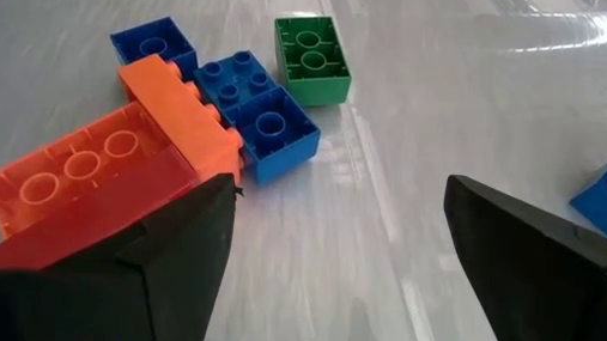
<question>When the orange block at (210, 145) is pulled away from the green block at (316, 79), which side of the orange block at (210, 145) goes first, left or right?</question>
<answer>left</answer>
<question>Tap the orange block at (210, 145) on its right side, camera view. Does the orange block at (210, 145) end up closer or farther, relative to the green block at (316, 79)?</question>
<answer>farther</answer>
